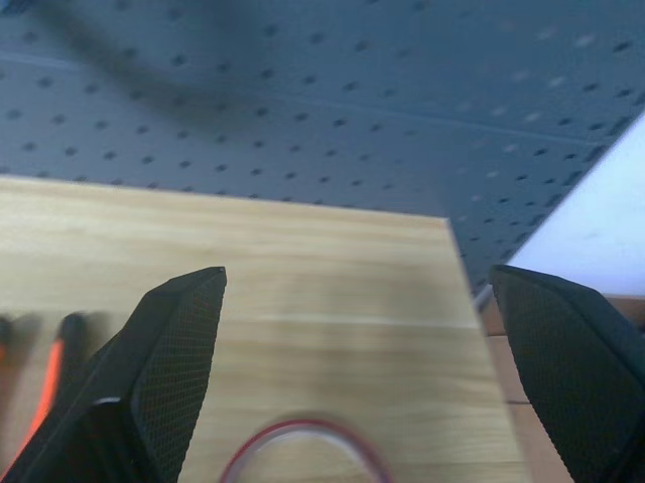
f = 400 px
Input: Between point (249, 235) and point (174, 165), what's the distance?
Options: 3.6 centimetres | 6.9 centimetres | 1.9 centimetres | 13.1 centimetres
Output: 6.9 centimetres
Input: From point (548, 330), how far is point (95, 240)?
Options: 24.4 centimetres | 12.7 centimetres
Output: 24.4 centimetres
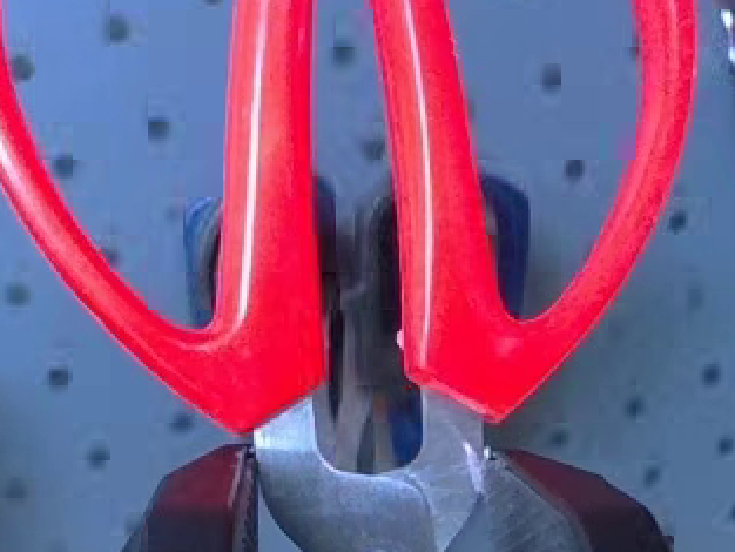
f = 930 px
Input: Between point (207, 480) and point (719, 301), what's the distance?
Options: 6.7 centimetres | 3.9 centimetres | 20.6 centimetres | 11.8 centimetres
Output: 20.6 centimetres
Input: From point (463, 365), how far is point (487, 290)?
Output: 0.8 centimetres
